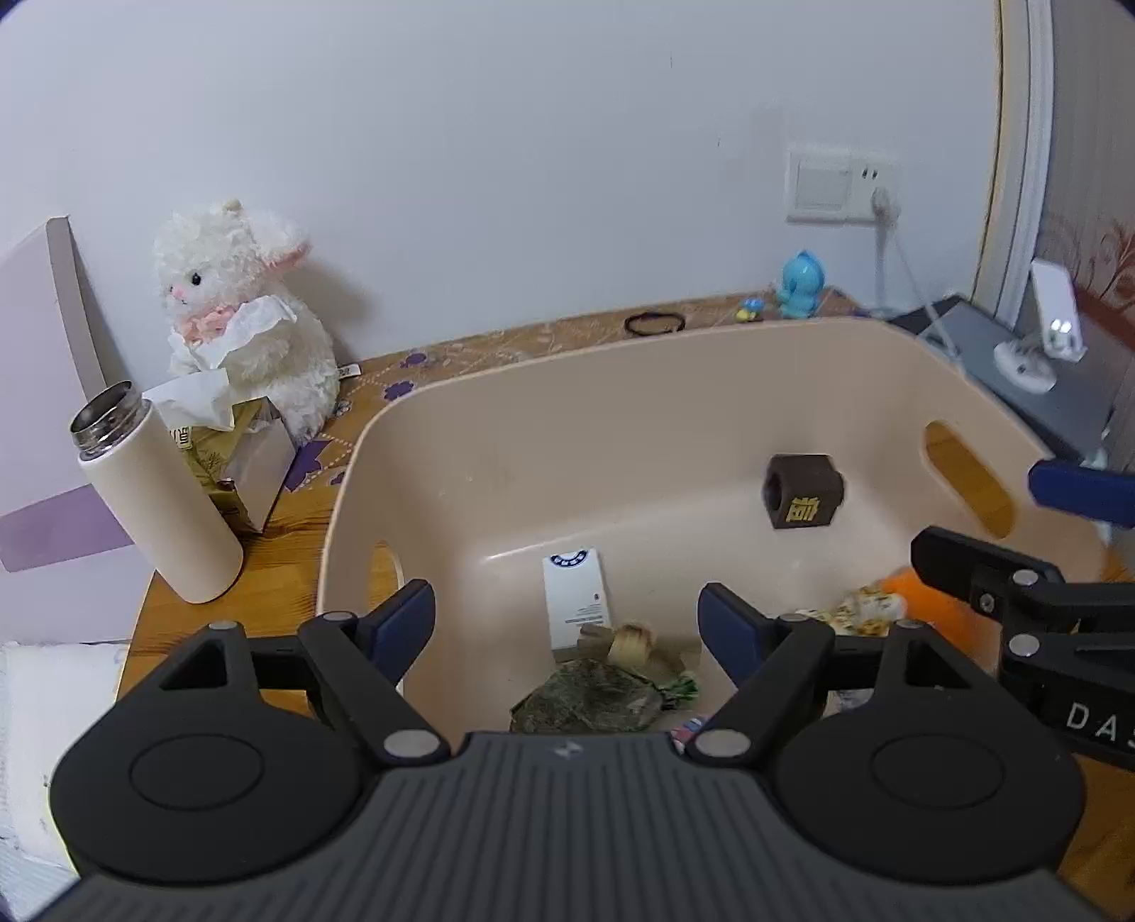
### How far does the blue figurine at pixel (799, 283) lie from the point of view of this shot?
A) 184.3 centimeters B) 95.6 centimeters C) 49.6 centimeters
C)

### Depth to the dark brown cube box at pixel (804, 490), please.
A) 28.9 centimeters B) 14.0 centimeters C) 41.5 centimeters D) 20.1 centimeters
A)

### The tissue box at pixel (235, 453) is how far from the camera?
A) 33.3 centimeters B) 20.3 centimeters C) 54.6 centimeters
A)

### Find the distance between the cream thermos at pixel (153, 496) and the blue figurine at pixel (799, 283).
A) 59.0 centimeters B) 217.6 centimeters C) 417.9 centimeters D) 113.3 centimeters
A)

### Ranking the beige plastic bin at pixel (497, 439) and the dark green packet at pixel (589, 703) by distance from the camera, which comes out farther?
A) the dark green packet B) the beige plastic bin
B)

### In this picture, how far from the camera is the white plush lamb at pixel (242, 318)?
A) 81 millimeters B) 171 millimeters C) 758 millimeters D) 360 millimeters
D)

